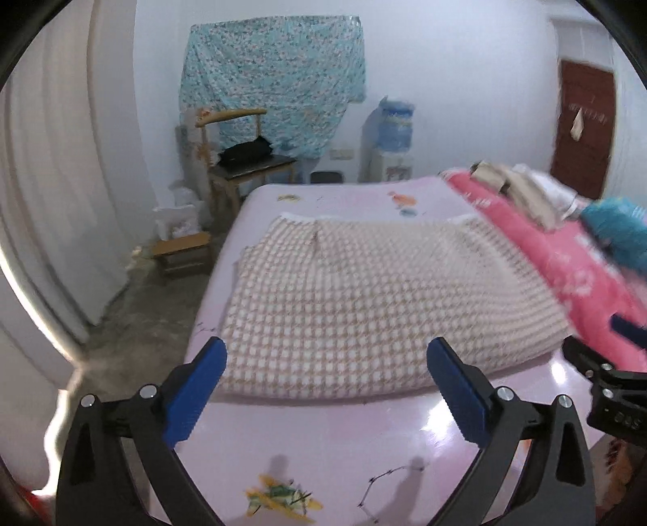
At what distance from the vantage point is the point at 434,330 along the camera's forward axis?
24.7cm

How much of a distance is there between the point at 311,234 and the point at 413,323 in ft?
0.75

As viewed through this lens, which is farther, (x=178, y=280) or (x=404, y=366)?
(x=178, y=280)

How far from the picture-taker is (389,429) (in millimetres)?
196

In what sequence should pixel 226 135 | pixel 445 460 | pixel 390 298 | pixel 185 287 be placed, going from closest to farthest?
pixel 445 460
pixel 390 298
pixel 185 287
pixel 226 135

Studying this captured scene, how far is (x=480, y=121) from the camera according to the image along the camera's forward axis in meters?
1.46

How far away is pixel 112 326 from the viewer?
2.765 feet

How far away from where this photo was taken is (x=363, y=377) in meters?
0.22

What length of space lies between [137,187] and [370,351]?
152.9 cm

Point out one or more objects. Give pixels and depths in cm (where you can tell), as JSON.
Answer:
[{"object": "wooden chair", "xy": [236, 172], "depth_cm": 106.9}, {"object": "water dispenser", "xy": [388, 138]}, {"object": "large beige-and-white houndstooth garment", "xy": [364, 300], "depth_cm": 29.1}, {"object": "pink bed sheet", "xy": [323, 437], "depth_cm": 19.2}, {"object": "small stool", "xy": [181, 251], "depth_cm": 98.3}]

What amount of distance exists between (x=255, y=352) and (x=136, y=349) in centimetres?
89.3

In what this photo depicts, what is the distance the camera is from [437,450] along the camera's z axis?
6.84 inches

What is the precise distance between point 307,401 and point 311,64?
1864 mm

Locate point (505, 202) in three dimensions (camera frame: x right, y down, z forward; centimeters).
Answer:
(49.6, -19.3, 52.9)

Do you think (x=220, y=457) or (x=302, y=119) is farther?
(x=302, y=119)

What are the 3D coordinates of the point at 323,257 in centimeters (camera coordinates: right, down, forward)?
(-0.1, -2.3, 35.8)

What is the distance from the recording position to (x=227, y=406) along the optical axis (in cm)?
22.0

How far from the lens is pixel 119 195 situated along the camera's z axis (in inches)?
40.38
